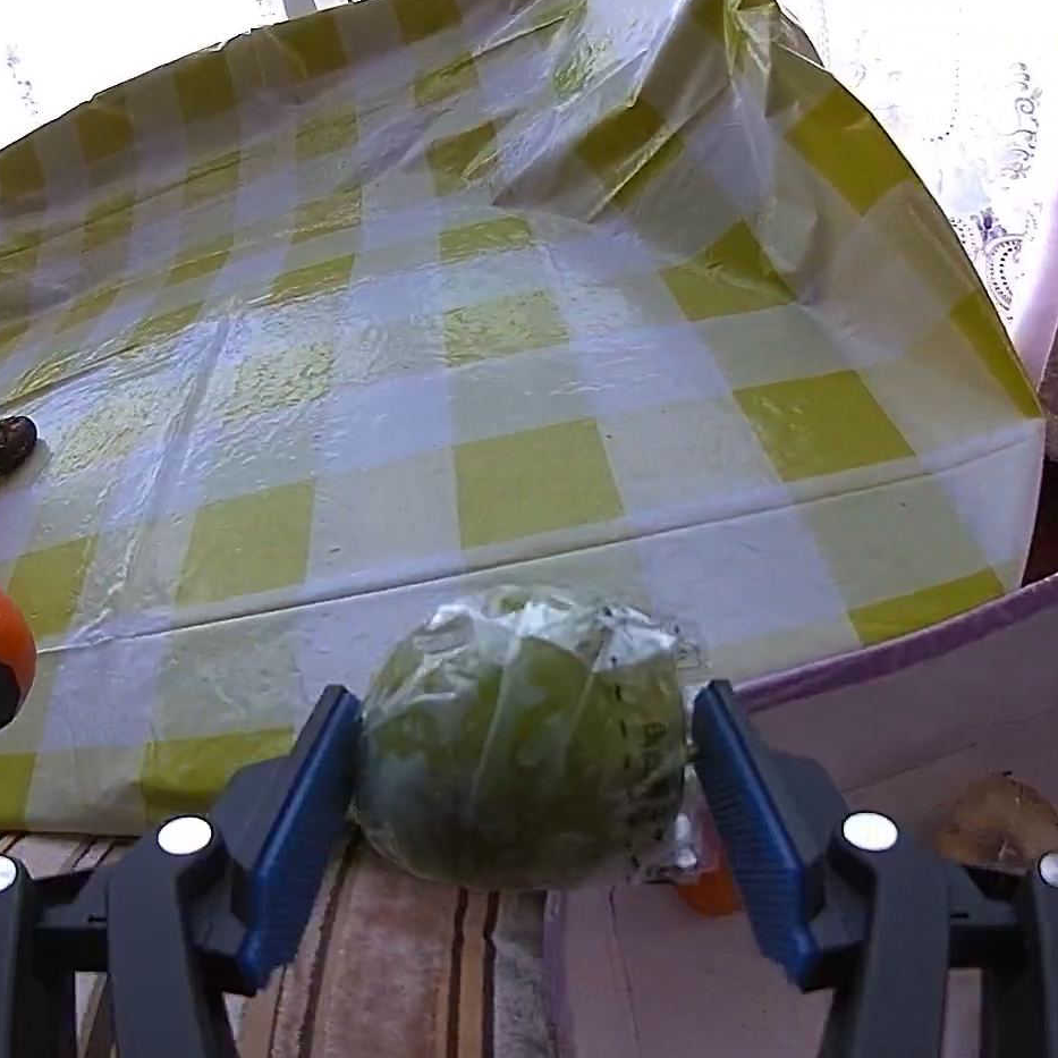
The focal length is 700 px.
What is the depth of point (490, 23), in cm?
49.9
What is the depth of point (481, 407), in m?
0.28
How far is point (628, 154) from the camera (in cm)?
35.8
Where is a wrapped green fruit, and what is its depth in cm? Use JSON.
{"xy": [523, 755], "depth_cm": 9.2}
